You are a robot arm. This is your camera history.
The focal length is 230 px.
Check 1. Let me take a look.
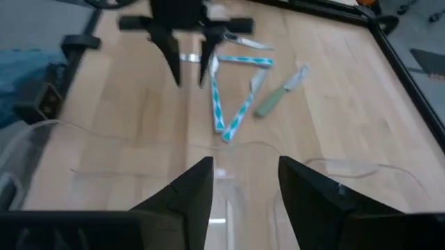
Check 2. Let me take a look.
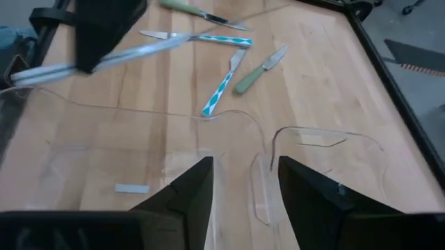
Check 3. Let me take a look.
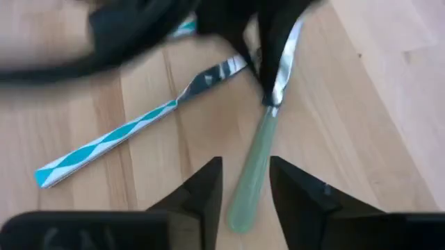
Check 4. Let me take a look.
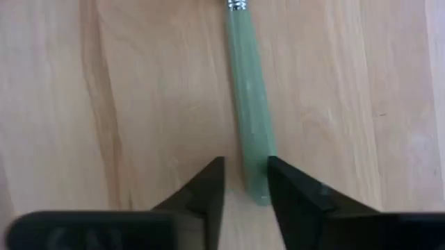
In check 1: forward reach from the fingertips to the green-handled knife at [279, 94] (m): 0.339
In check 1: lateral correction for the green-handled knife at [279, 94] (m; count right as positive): 0.095
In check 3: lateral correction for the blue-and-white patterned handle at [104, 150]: left
